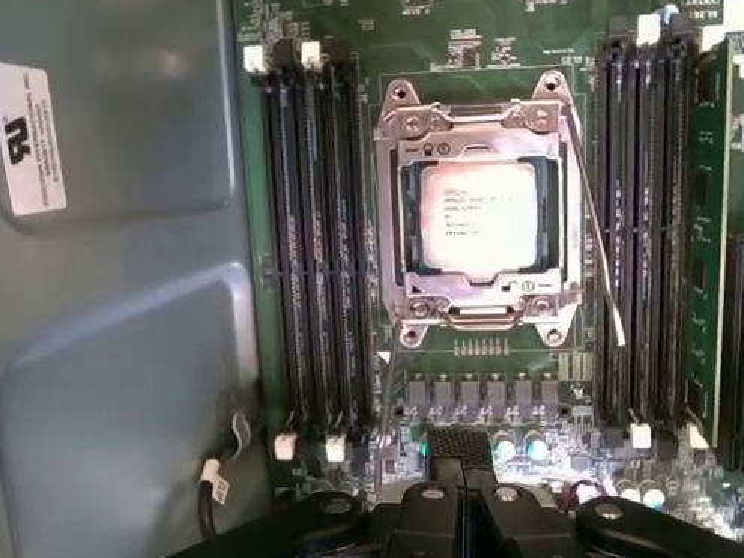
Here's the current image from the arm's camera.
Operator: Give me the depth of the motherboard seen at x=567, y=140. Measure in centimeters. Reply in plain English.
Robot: 21.7 centimeters from the camera.
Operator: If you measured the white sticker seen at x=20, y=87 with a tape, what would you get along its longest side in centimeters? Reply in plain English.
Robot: Best guess, 2.9 centimeters.
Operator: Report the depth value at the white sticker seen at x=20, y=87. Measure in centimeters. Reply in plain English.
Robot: Around 11.9 centimeters.
